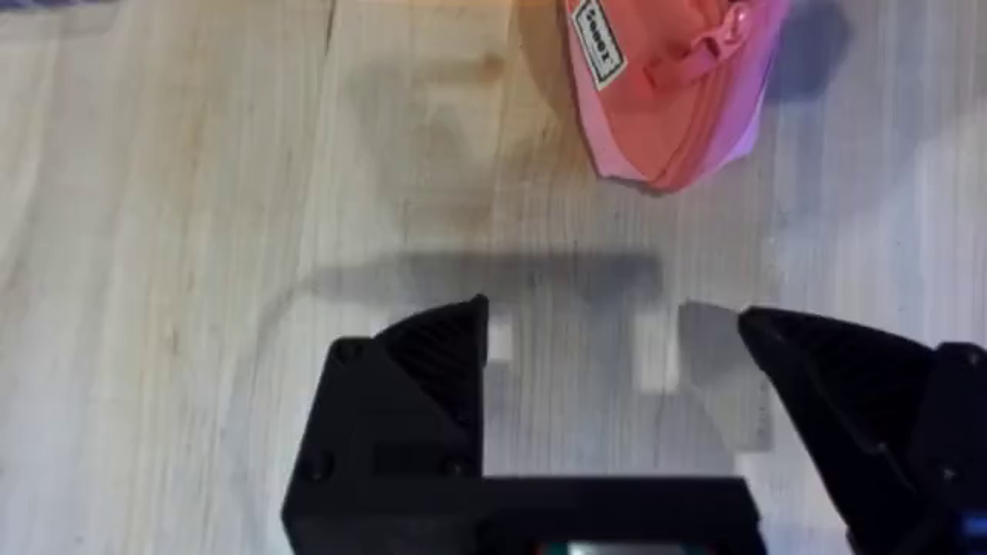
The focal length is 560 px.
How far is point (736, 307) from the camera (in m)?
0.273
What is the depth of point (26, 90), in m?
0.289
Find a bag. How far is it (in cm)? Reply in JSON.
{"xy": [670, 85], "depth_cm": 21.5}
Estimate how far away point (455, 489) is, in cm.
11.4
